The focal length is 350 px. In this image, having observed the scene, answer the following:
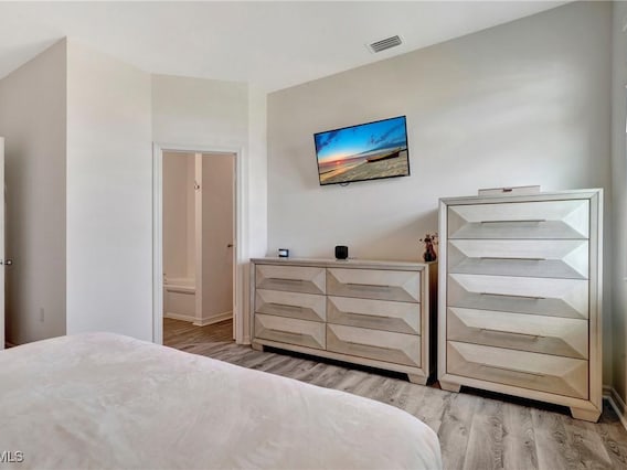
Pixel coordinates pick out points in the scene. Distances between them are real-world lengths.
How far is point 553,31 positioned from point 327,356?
3061 mm

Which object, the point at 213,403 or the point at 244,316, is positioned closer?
the point at 213,403

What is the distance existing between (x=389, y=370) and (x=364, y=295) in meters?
0.63

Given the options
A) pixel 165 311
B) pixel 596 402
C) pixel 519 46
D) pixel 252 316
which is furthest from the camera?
pixel 165 311

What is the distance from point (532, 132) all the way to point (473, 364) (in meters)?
1.75

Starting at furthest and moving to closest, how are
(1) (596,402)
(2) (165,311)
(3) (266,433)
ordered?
(2) (165,311) → (1) (596,402) → (3) (266,433)

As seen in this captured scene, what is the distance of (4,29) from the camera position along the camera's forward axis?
2.66m

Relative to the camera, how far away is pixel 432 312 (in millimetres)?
2837

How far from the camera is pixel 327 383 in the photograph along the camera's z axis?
2.66 metres

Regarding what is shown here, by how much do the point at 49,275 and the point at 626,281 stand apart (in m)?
4.23

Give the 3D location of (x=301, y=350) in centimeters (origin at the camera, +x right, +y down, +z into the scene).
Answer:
(-11, 106, 317)

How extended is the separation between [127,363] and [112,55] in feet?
9.81

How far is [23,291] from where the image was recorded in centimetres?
317

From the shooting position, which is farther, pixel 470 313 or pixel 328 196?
pixel 328 196

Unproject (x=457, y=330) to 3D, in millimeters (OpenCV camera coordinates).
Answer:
(1011, 672, 2481)

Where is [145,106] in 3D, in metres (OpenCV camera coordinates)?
(-1.67, -1.27, 3.36)

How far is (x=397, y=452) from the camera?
79cm

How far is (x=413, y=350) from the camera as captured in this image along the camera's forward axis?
8.71 feet

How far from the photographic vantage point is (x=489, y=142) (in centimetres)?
279

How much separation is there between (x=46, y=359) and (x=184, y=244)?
4.20 m

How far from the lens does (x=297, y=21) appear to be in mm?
2645

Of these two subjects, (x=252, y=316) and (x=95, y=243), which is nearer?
(x=95, y=243)

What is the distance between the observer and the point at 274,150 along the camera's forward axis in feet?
12.7
